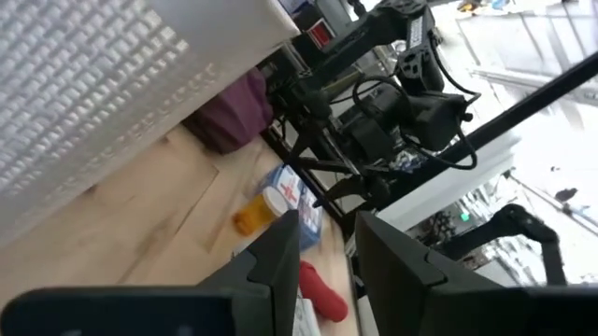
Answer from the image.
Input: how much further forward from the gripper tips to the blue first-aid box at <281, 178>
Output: 0.393 meters
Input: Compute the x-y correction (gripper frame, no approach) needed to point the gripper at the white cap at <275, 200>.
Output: Left by 0.046 meters; down by 0.120 meters
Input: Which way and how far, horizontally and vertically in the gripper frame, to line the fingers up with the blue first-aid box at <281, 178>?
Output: Left by 0.046 meters; down by 0.137 meters
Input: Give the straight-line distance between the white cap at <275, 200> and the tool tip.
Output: 0.300 meters
